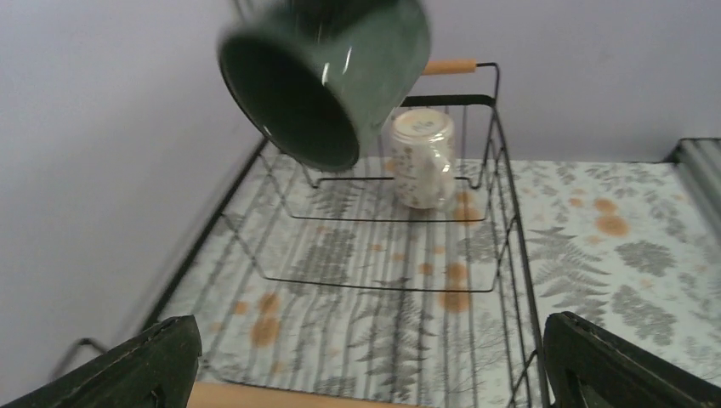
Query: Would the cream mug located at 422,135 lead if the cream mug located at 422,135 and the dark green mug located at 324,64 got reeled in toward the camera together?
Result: no
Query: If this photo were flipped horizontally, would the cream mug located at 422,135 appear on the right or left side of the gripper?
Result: left
